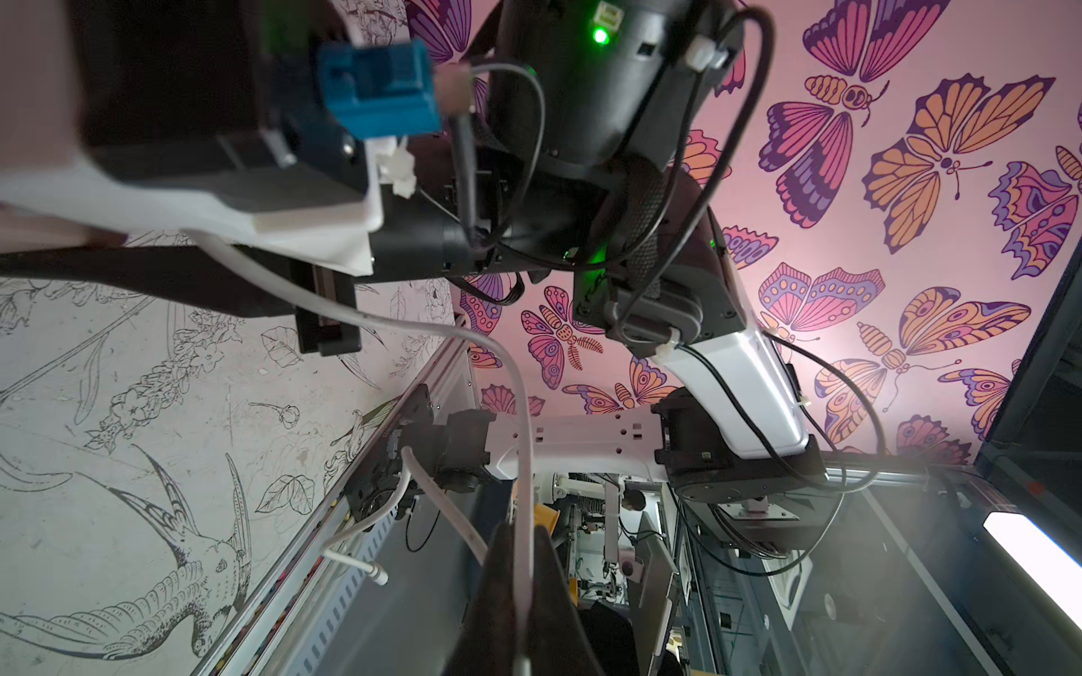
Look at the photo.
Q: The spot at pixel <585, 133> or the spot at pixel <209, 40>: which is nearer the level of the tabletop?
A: The spot at pixel <209, 40> is lower.
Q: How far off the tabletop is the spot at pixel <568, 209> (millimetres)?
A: Its height is 259 millimeters.
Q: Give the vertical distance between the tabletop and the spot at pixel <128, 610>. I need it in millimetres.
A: Its height is 0 millimeters.
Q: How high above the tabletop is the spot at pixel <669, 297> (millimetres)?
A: It's 305 millimeters up.
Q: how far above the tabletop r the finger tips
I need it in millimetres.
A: I'd estimate 255 millimeters.
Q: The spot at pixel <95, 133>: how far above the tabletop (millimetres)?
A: Its height is 215 millimeters.
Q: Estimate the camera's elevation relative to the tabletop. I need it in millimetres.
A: It's 276 millimeters up.
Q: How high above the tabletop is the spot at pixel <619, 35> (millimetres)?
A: Its height is 279 millimeters.
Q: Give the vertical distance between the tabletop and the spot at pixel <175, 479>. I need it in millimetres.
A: It's 0 millimeters up.
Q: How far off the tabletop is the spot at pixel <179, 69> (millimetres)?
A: Its height is 224 millimeters.
